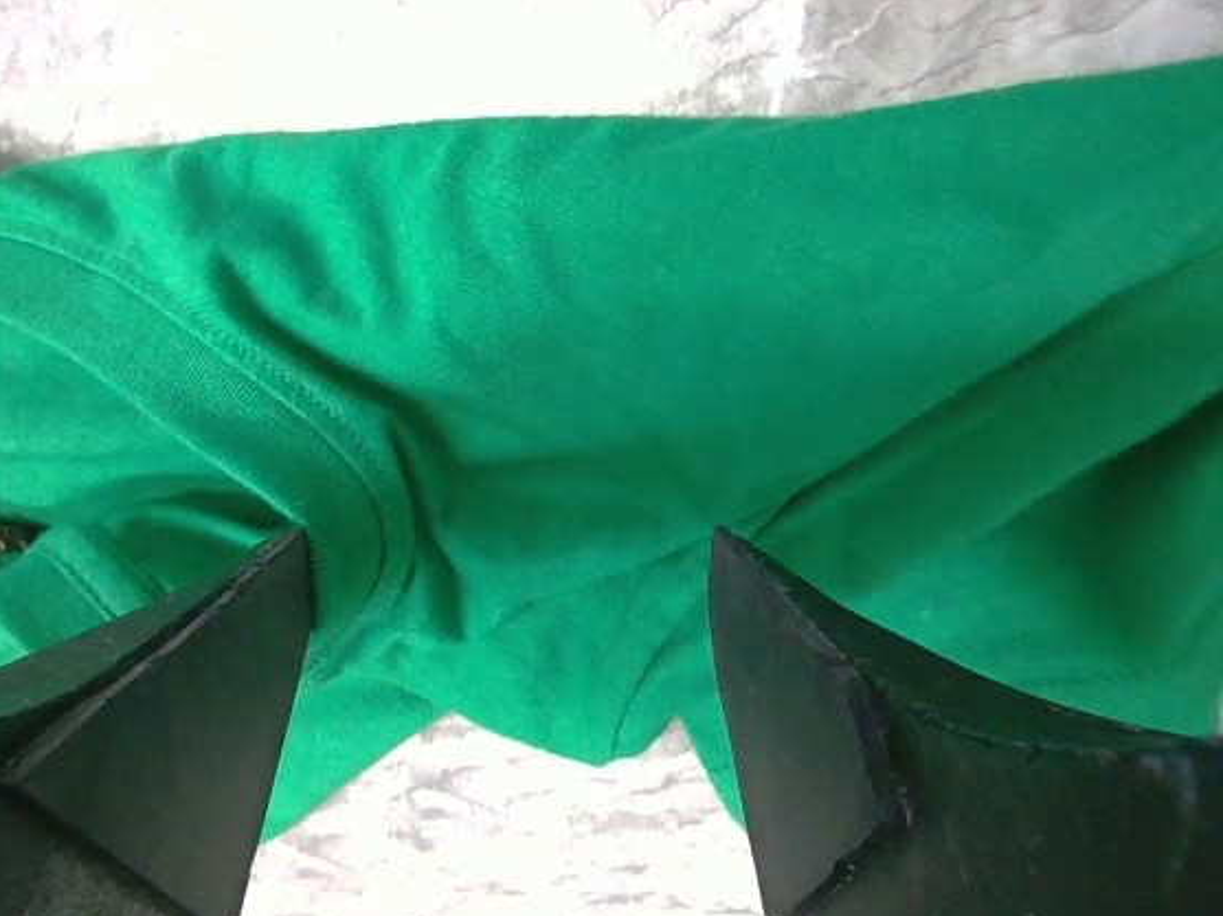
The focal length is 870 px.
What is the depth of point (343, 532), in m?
0.17
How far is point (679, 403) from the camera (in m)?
0.16
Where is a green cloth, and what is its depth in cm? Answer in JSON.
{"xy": [903, 343], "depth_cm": 14.6}
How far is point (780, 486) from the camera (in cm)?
16.1
